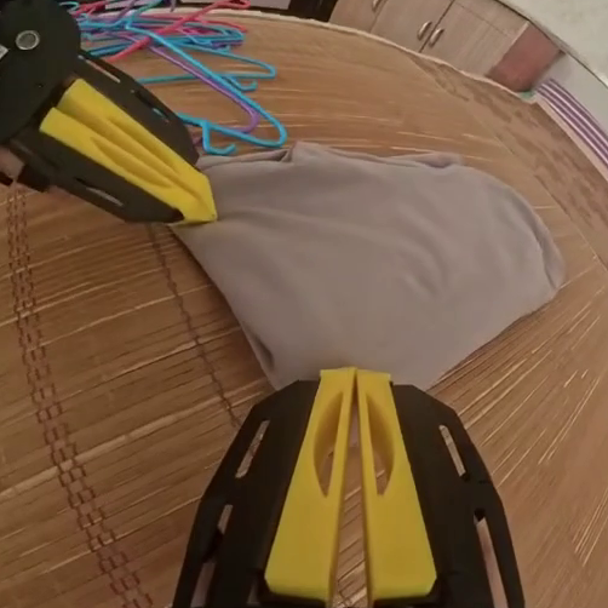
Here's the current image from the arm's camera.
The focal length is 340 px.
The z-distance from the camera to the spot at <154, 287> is 21.0 cm.
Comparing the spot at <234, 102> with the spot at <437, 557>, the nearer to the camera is the spot at <437, 557>.
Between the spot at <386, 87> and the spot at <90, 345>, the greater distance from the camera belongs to the spot at <386, 87>.
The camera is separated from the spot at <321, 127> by 38.6 cm.
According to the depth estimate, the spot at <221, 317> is 21.3 cm from the camera.
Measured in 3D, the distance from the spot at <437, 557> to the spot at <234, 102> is 42.5 cm.
